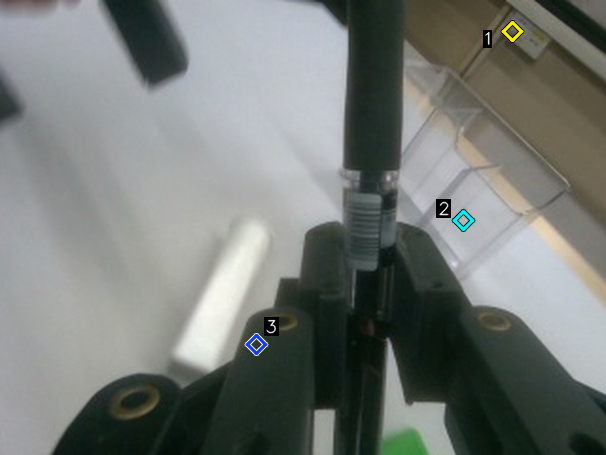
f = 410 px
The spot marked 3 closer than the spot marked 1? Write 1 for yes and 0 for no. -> 1
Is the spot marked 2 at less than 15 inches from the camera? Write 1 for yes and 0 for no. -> 1
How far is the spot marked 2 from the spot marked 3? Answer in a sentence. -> The estimated distance from the spot marked 3 to the spot marked 2 is 8.8 inches.
